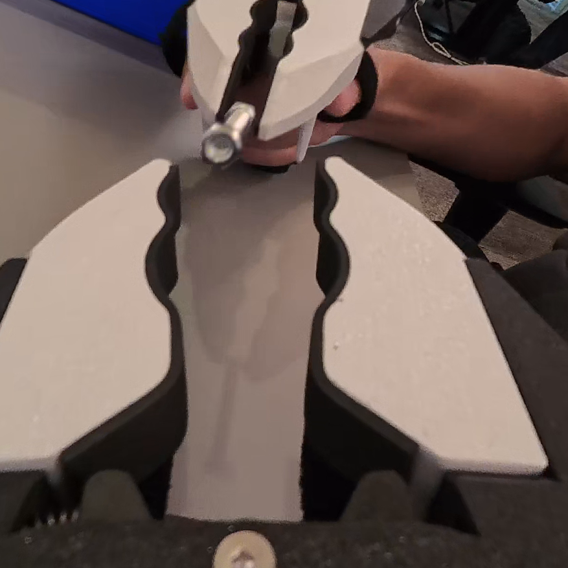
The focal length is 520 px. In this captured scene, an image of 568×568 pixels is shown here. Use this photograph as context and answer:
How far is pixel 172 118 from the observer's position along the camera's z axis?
1.021ft

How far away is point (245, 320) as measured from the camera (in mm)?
247

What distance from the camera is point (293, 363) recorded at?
0.25m

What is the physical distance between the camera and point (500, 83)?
0.40 meters

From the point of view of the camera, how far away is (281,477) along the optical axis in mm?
213

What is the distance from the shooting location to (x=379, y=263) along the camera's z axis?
0.306 feet

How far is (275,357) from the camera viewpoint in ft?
0.80

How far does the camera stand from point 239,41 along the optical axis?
169 mm
